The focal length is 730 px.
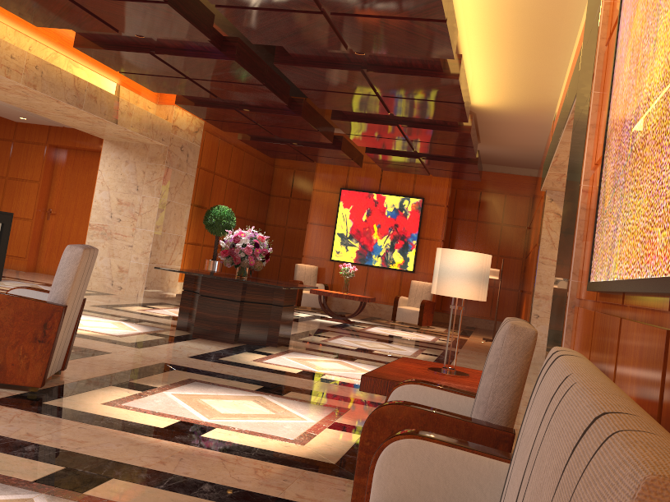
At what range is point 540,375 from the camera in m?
2.05

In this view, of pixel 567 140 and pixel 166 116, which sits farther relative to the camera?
pixel 166 116

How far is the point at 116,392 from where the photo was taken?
5.10 meters

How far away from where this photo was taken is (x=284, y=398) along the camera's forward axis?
575cm

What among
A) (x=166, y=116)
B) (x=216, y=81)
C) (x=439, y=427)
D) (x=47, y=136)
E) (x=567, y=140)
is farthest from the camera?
(x=47, y=136)

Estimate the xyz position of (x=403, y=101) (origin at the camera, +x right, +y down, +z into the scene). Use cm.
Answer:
(88, -193, 930)

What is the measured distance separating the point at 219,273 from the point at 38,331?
4932 mm

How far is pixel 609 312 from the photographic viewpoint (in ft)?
10.4

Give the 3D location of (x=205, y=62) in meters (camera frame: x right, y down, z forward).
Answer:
(-1.59, -2.30, 8.81)

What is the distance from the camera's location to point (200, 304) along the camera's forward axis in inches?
339

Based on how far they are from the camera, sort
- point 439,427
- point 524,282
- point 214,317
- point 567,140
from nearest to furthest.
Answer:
point 439,427
point 567,140
point 214,317
point 524,282

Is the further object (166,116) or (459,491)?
(166,116)

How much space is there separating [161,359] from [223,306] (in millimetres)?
1865

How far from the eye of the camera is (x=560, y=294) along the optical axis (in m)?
5.01

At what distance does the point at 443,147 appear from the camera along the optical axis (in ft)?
39.9

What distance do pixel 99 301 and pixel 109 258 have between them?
2044mm

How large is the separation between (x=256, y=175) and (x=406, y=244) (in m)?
4.48

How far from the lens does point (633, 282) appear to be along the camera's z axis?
2179 millimetres

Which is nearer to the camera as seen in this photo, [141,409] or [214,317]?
[141,409]

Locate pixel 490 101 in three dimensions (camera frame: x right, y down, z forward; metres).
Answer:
(2.64, -2.54, 12.17)

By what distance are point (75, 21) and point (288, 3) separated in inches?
114

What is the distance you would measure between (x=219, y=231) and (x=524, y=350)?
12710mm

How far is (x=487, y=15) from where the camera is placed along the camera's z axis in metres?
8.24
